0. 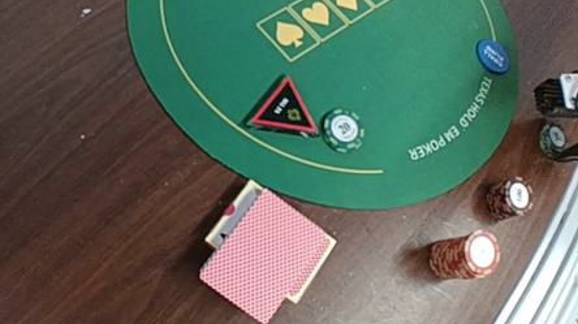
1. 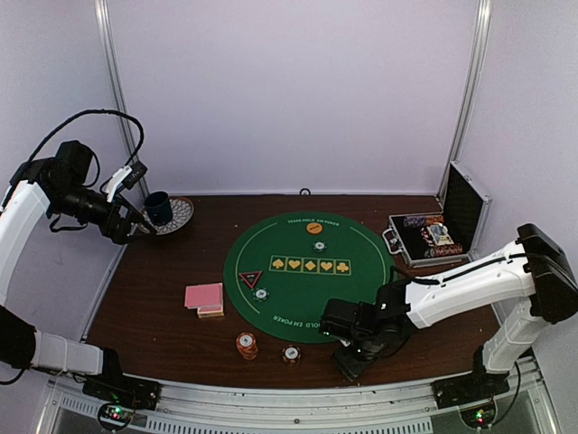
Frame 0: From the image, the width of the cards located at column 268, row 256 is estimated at 9 cm.
